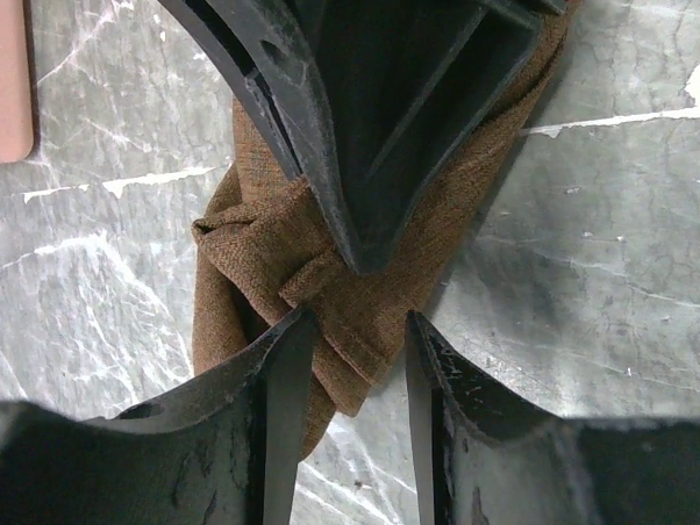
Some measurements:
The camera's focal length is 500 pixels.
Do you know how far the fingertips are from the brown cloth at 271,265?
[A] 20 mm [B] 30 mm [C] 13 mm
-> [B] 30 mm
